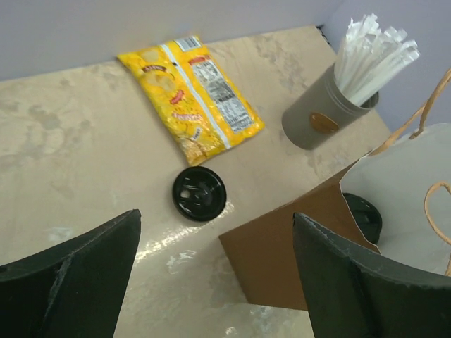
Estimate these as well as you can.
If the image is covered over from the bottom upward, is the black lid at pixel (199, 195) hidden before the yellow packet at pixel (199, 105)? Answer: yes
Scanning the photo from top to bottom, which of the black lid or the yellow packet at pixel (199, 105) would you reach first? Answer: the yellow packet
